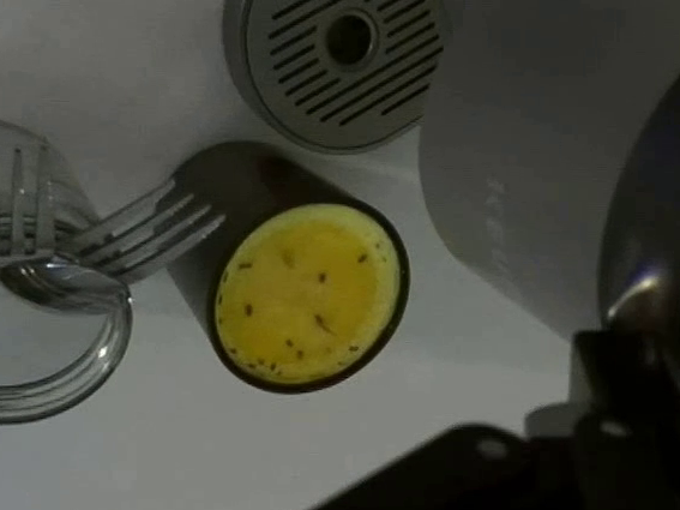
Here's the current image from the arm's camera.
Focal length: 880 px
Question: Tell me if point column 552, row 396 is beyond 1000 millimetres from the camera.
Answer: Nope.

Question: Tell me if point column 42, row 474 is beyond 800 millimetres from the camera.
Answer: Nope.

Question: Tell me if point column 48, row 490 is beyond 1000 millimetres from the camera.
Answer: Nope.

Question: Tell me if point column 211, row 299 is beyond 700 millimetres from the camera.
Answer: Nope.

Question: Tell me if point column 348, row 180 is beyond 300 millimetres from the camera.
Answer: Yep.

